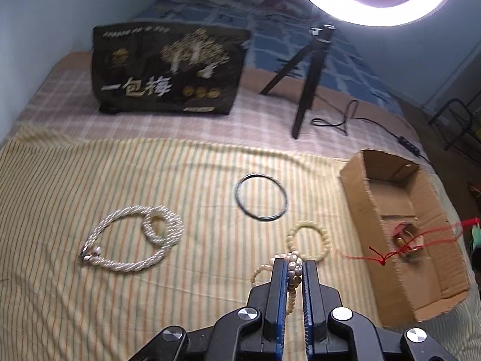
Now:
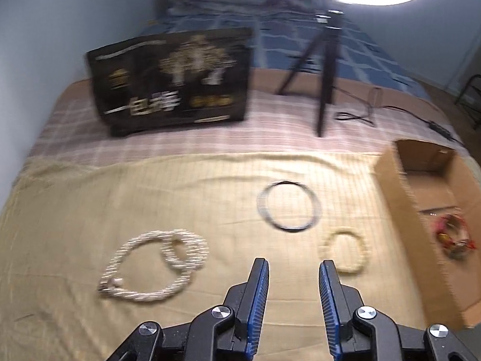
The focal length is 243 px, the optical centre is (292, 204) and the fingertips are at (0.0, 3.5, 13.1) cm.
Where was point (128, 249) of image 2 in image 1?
[109, 221]
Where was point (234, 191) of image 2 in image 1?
[213, 178]
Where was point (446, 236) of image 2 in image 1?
[402, 240]
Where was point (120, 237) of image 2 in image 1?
[102, 209]
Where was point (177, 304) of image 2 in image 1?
[151, 276]
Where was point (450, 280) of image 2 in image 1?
[403, 281]
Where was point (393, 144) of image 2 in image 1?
[362, 153]
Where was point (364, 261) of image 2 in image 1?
[324, 253]
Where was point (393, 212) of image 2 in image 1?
[354, 213]
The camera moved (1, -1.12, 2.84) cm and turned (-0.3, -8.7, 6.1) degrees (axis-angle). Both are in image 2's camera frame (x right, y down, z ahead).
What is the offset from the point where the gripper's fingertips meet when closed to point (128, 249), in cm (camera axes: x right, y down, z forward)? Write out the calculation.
In image 1: (109, 221)
Lens distortion: too large to triangulate
Depth ≈ 21.3 cm
Right of the camera ≈ -17.5 cm
Down from the camera ≈ 4.7 cm
Offset = (right, down, depth) - fingertips = (-17.5, 4.7, 21.3) - (0.0, 3.5, 13.1) = (-17.5, 1.2, 8.2) cm
Would closing now pinch that exact spot? no
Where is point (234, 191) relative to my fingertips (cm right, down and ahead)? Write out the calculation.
In image 1: (213, 178)
Lens distortion: too large to triangulate
Depth ≈ 28.4 cm
Right of the camera = (x - centre x) × depth / focal length = (234 - 292) × 28.4 / 243 = -6.8 cm
Down from the camera = (y - centre y) × depth / focal length = (191 - 204) × 28.4 / 243 = -1.5 cm
Offset = (right, down, depth) - fingertips = (-6.8, -1.5, 28.4) - (0.0, 3.5, 13.1) = (-6.8, -5.0, 15.3) cm
Would closing now pinch that exact spot? no
